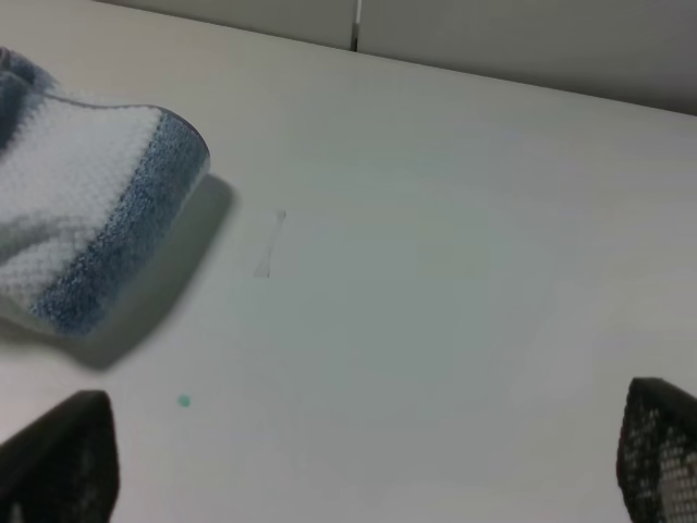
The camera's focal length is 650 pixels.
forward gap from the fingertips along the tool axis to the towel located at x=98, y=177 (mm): 313
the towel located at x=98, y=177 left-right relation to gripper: left
